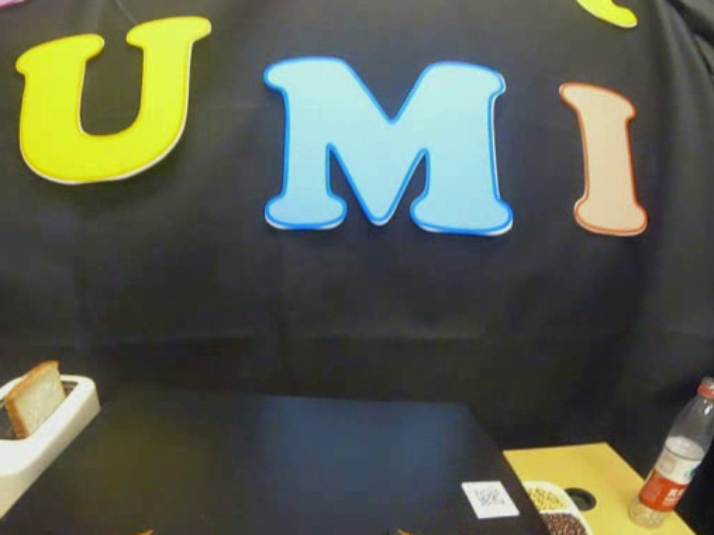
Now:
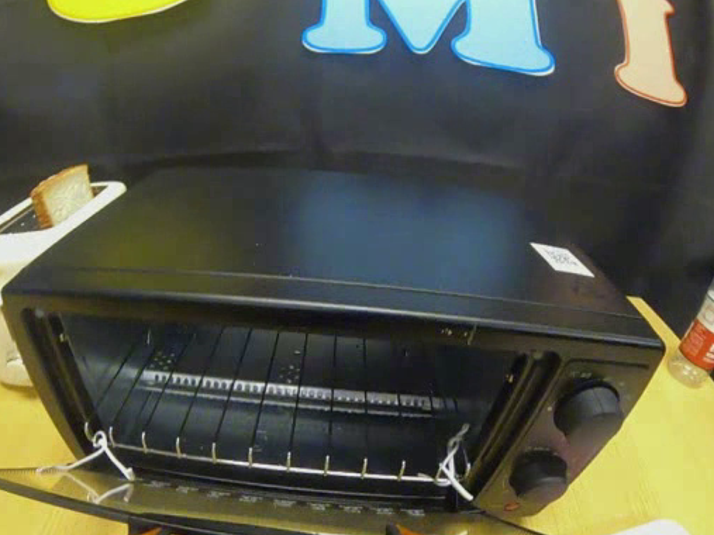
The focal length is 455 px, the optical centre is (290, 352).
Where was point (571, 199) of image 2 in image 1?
[532, 355]
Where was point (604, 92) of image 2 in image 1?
[562, 237]
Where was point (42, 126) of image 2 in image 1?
[19, 295]
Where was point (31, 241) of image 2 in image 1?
[6, 453]
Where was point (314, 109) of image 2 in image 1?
[277, 292]
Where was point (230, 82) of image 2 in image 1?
[195, 264]
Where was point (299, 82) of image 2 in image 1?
[262, 262]
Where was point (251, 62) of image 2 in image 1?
[216, 239]
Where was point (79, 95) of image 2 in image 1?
[51, 265]
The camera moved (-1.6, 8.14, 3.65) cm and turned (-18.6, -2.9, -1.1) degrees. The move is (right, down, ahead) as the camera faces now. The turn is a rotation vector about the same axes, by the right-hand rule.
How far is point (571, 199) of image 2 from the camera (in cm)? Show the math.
Same point in image 1: (532, 355)
Lens distortion: too large to triangulate
Depth ≈ 55.4 cm
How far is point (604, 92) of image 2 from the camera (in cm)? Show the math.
Same point in image 1: (562, 237)
Lens distortion: too large to triangulate
Depth ≈ 42.9 cm
